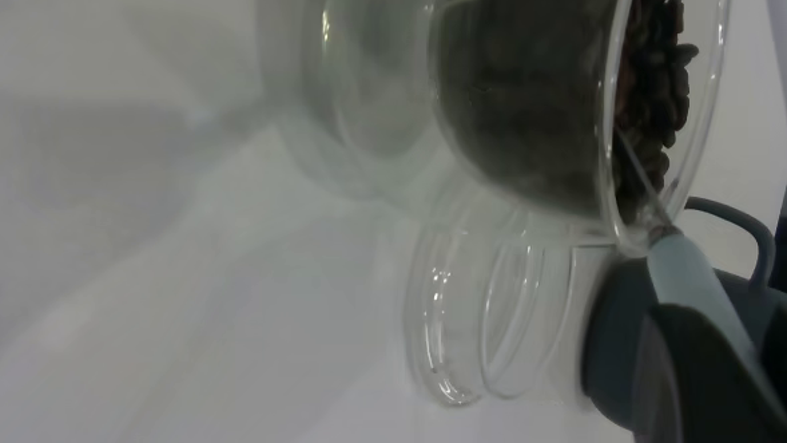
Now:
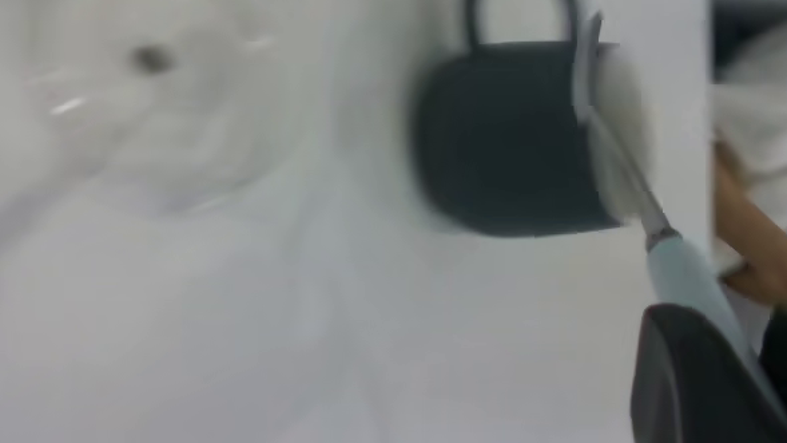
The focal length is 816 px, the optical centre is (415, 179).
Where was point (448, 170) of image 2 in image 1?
[610, 377]
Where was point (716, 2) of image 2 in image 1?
[784, 196]
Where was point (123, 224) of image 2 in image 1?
[404, 414]
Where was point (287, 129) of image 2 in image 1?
[511, 329]
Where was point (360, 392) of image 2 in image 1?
out of view
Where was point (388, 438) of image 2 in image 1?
out of view
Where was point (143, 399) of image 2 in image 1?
out of view
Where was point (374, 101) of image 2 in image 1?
[566, 302]
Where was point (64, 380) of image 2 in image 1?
out of view
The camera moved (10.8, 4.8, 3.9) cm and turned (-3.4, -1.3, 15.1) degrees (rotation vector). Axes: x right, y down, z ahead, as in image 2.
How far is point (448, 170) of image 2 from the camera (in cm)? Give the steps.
Same point in image 1: (610, 377)
Lens distortion: small
Corrected for the turn = (610, 377) rotated by (3.4, 1.3, -15.1) degrees = (666, 269)
Shift in x = 666 − 448 = 218 px
Pixels from centre = 666 − 415 = 251 px
Depth = (focal length × move right − pixels from centre × move ahead) ÷ shift = (816 × 10.8 − 251 × 3.9) ÷ 218 = (8812.8 − 978.9) ÷ 218 = 7833.9 ÷ 218 = 35.9 cm
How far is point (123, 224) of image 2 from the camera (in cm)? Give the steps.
Same point in image 1: (404, 414)
Lens distortion: small
Corrected for the turn = (404, 414) rotated by (3.4, 1.3, -15.1) degrees = (477, 356)
Shift in x = 477 − 123 = 354 px
Pixels from centre = 477 − 415 = 62 px
Depth = (focal length × move right − pixels from centre × move ahead) ÷ shift = (816 × 10.8 − 62 × 3.9) ÷ 354 = (8812.8 − 241.8) ÷ 354 = 8571 ÷ 354 = 24.2 cm
